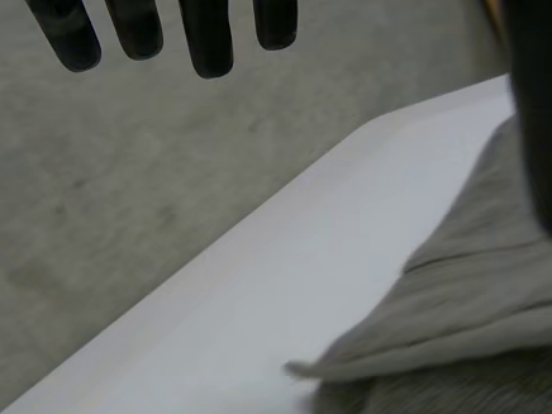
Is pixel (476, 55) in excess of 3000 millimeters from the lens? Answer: no
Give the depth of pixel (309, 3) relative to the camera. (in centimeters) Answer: 88.5 centimeters
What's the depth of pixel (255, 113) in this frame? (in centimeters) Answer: 79.3 centimeters
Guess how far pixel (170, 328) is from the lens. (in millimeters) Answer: 520 millimeters
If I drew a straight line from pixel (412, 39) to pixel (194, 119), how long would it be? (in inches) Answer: 22.4 inches
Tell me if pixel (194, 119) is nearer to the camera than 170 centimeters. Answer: yes
